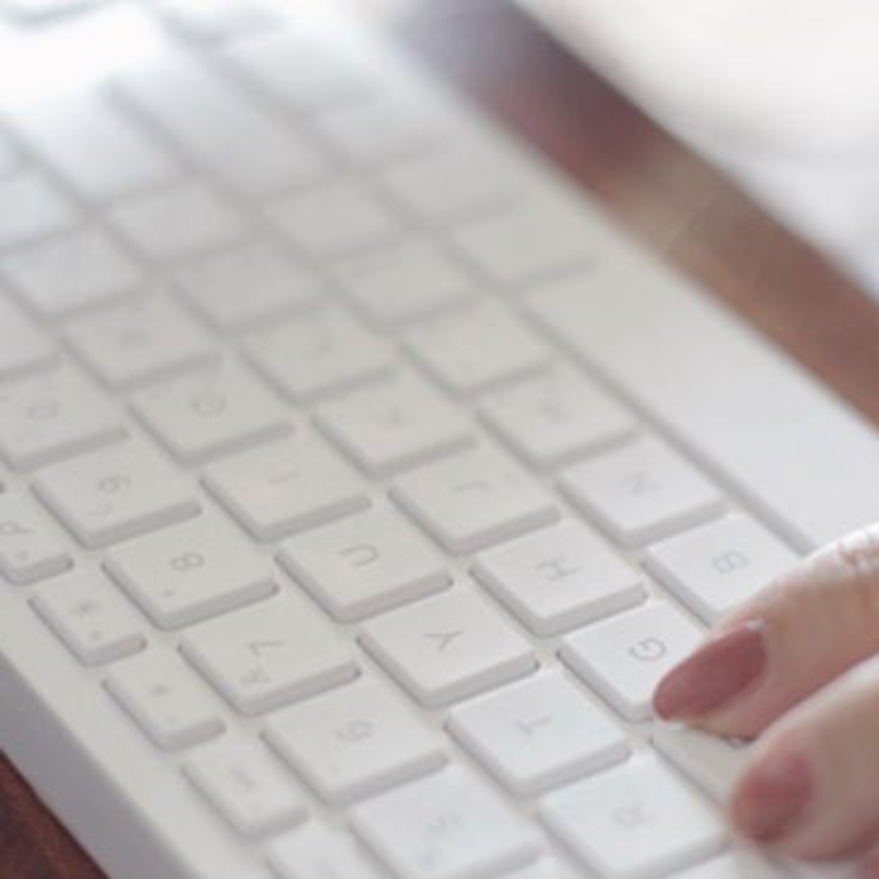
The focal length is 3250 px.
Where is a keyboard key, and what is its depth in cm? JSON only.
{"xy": [219, 126], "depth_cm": 38.3}
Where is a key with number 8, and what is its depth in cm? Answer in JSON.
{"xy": [190, 572], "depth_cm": 31.8}
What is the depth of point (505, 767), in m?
0.302
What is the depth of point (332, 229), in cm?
37.1
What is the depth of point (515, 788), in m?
0.301
